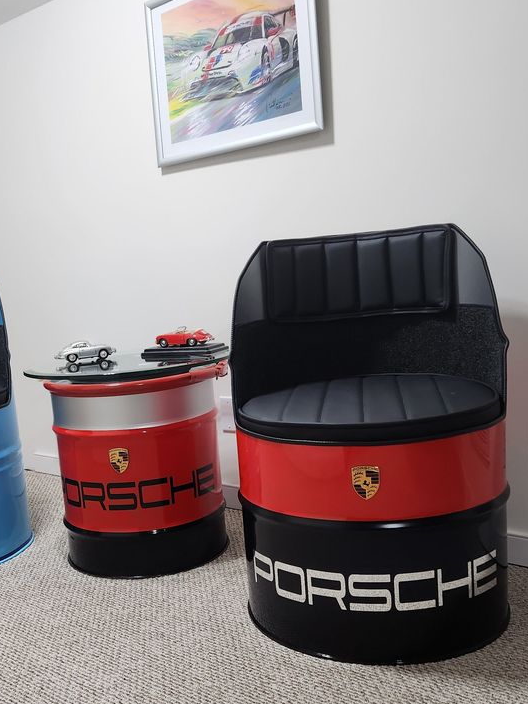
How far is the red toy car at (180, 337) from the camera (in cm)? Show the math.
Edges: (155, 338), (212, 336)
True size ≈ 18.1 cm
Size in pixels = √((212 - 155)² + (338 - 336)²) = 57 px
Focal length ≈ 740 px
Depth = focal length · true size / size in pixels = 740 · 18.1 / 57 = 235.0 cm
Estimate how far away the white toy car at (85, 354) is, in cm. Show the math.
Edges: (54, 356), (114, 354)
True size ≈ 18.4 cm
Size in pixels = √((114 - 54)² + (356 - 354)²) = 60 px
Depth = focal length · true size / size in pixels = 740 · 18.4 / 60 = 226.9 cm
